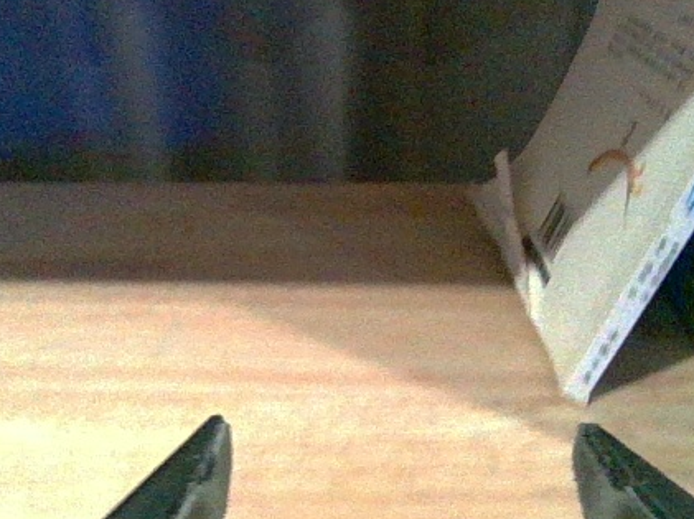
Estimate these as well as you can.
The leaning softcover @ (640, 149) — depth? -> Roughly 8.7 in.
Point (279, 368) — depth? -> Roughly 9.9 in.
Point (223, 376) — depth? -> Roughly 9.7 in.
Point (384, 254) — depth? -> Roughly 13.3 in.
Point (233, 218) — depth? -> Roughly 15.6 in.
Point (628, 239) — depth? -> Roughly 8.4 in.
